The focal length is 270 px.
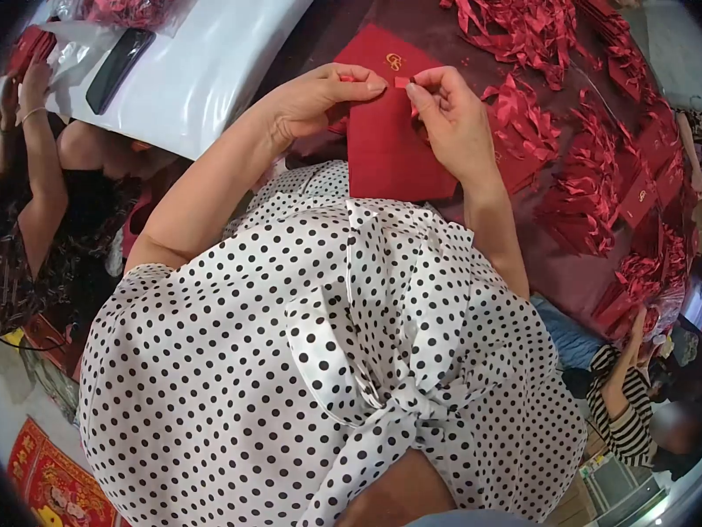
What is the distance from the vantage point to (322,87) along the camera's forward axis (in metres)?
0.199

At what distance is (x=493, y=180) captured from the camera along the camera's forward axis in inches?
8.22

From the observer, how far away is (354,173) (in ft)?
0.896

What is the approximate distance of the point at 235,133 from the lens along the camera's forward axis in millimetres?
213

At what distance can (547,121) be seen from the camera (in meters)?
0.337

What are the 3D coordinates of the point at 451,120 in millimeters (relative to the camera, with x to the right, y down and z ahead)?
(89, -128, 204)

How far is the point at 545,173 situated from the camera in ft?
1.344

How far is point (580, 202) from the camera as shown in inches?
13.22

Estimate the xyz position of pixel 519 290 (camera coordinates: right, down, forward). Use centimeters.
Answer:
(19.7, 3.2, 27.0)

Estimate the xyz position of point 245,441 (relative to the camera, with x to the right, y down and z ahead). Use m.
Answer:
(-0.048, 0.079, 0.094)

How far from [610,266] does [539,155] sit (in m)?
0.509

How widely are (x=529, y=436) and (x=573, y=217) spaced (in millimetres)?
406

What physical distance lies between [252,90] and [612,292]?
103.3cm

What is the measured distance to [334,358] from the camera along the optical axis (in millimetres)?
102

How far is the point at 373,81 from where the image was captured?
0.702 ft
